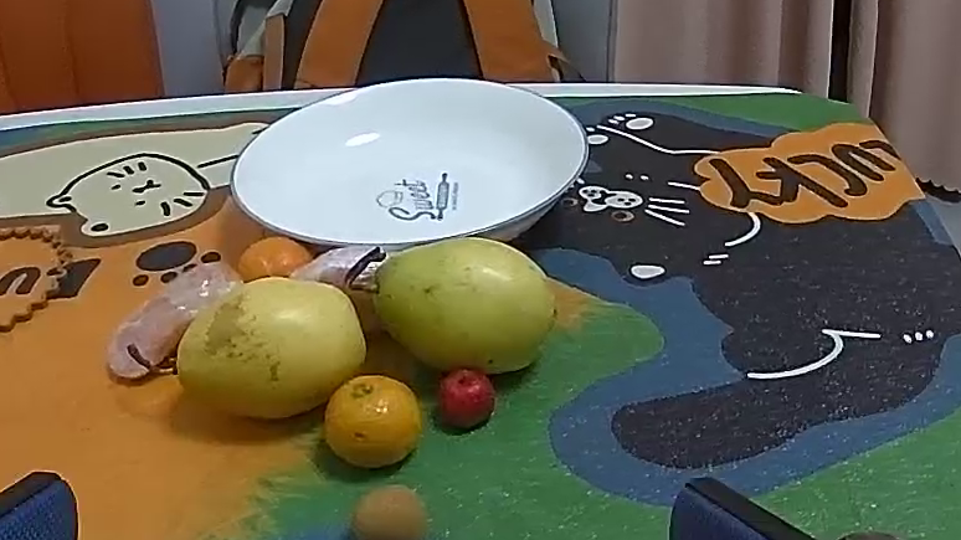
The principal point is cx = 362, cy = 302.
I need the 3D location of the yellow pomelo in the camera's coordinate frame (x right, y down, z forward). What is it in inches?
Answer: [-1.7, 1.4, 15.0]
